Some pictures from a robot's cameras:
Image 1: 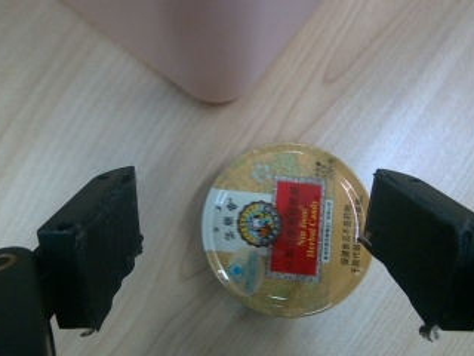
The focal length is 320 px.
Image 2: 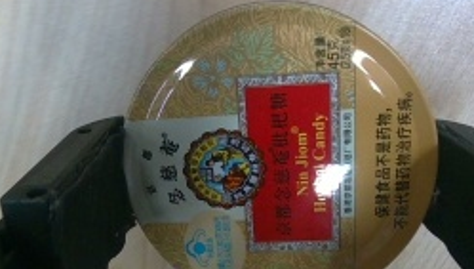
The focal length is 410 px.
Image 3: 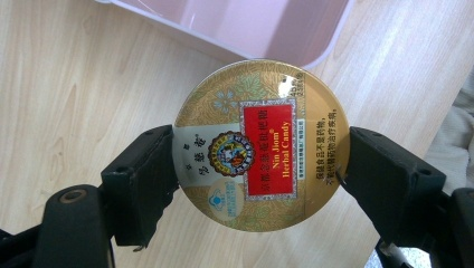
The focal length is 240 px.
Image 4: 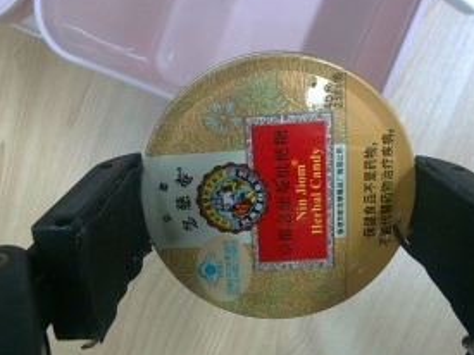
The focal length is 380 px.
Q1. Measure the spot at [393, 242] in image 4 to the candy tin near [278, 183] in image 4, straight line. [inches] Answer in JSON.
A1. {"estimate_in": 1.3}

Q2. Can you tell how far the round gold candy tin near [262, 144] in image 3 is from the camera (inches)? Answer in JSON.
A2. {"estimate_in": 3.5}

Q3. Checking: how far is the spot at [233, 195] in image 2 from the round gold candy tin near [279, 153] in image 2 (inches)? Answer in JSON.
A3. {"estimate_in": 0.5}

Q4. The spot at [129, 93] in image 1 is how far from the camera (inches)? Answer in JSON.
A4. {"estimate_in": 6.4}

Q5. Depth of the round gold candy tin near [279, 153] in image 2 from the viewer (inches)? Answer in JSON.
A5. {"estimate_in": 3.4}

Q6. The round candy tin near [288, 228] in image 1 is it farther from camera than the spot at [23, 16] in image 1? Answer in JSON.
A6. {"estimate": false}

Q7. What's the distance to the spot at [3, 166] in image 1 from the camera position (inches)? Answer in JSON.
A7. {"estimate_in": 6.2}

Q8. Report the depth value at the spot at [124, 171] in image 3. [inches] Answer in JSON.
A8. {"estimate_in": 2.7}

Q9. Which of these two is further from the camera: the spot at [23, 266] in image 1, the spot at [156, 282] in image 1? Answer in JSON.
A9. {"estimate": "spot at [156, 282] in image 1"}

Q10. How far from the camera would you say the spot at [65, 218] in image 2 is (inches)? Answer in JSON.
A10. {"estimate_in": 2.7}

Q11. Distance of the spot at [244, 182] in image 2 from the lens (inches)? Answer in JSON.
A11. {"estimate_in": 3.5}

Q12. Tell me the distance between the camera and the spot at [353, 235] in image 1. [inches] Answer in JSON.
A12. {"estimate_in": 5.1}

